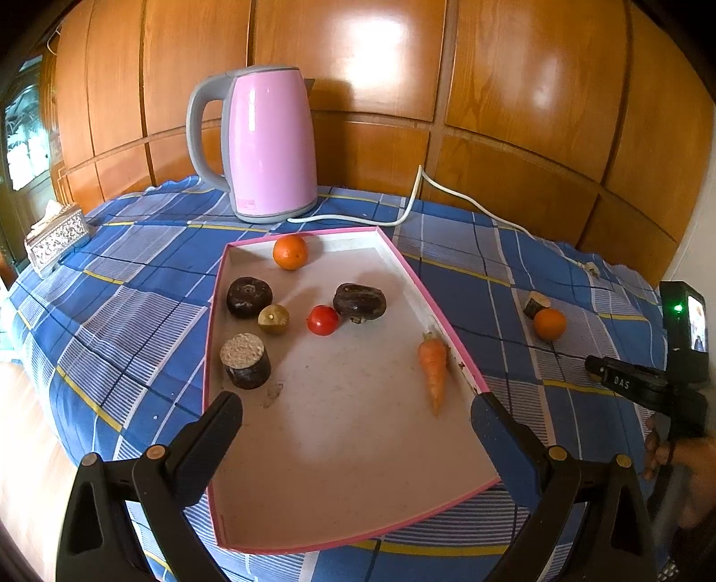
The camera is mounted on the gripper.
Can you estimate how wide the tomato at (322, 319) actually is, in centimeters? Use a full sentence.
The real width of the tomato at (322, 319) is roughly 2.6 centimeters.
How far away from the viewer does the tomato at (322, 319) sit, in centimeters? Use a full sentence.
The z-distance from the camera to the tomato at (322, 319) is 22.3 centimeters.
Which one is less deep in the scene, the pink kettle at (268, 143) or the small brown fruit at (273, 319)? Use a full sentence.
Between the pink kettle at (268, 143) and the small brown fruit at (273, 319), the one that comes first in depth is the small brown fruit.
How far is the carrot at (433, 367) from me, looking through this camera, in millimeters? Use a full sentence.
The depth of the carrot at (433, 367) is 203 millimeters.
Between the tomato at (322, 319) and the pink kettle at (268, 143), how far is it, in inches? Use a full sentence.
Measured in 3D, the distance from the pink kettle at (268, 143) to the tomato at (322, 319) is 10.6 inches.
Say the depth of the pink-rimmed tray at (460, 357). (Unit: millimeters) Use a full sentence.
Along the camera's viewing axis, the pink-rimmed tray at (460, 357) is 200 millimeters out.
